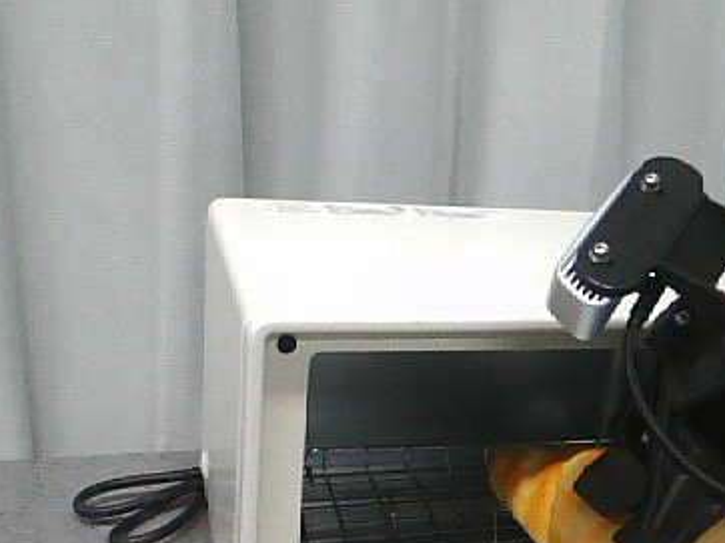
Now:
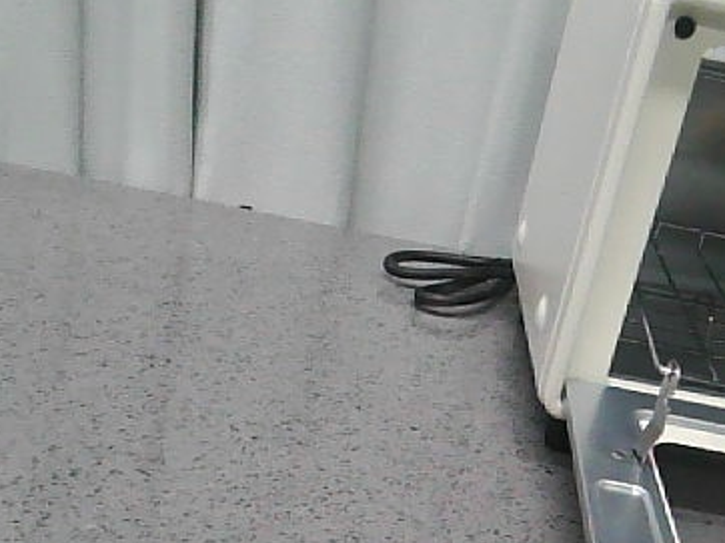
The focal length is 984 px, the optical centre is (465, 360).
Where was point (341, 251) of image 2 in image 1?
[28, 495]
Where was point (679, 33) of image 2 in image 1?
[284, 349]
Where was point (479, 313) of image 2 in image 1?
[178, 540]
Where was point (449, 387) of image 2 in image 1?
out of view
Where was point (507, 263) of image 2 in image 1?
[200, 476]
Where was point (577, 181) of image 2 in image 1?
[228, 462]
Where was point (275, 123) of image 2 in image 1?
out of view
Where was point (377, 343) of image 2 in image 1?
out of view
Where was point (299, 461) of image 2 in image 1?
out of view
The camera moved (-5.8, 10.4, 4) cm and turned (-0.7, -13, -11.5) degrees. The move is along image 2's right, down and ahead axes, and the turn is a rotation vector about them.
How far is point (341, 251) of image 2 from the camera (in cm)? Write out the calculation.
In image 1: (28, 495)
Lens distortion: small
Corrected for the turn = (28, 495) rotated by (0.7, 13, 11.5) degrees = (259, 412)
Parallax in y = 412 - 251 = 161 px
Pixels from centre = 412 - 360 = 52 px
Depth = (focal length * move down - pixels from centre * move ahead) / parallax = (984 * 10.4 - 52 * 4) / 161 = (10233.6 - 208) / 161 = 10025.6 / 161 = 62.3 cm
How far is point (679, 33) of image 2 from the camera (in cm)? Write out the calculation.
In image 1: (284, 349)
Lens distortion: small
Corrected for the turn = (284, 349) rotated by (0.7, 13, 11.5) degrees = (515, 324)
Parallax in y = 324 - 33 = 291 px
Pixels from centre = 324 - 360 = -36 px
Depth = (focal length * move down - pixels from centre * move ahead) / parallax = (984 * 10.4 - (-36) * 4) / 291 = (10233.6 - (-144)) / 291 = 10377.6 / 291 = 35.7 cm
